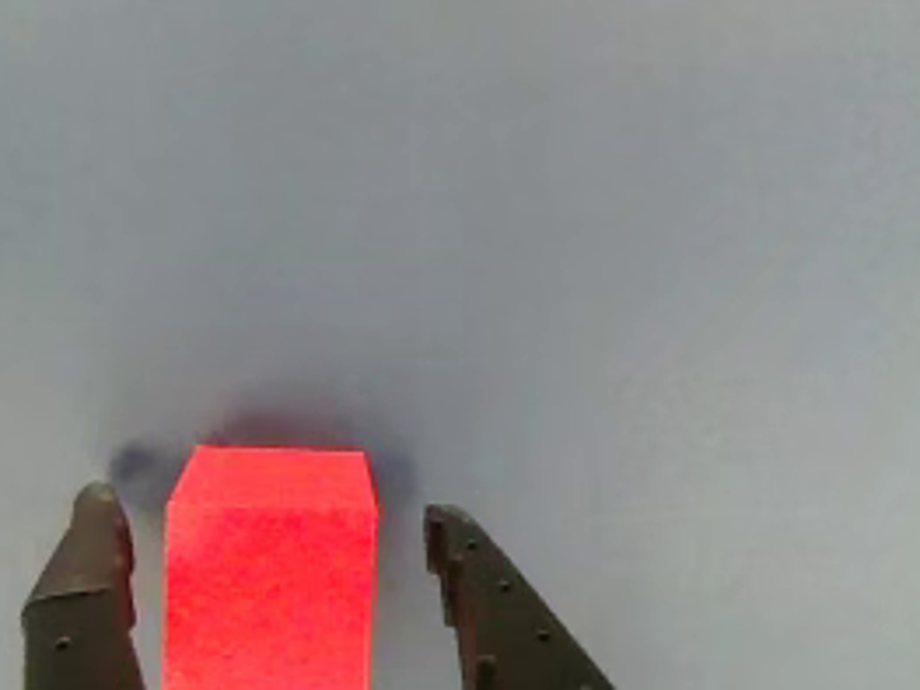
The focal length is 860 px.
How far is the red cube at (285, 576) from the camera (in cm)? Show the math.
True span ≈ 3.1 cm
Opposite edges: (165, 574), (371, 579)
Span in pixels = sqrt((371 - 165)^2 + (579 - 574)^2) = 206 px
Depth = focal length * true span / span in pixels = 860 * 3.1 / 206 = 12.9 cm
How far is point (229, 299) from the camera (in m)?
0.161
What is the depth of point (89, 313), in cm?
16.0
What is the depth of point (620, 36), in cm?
16.0
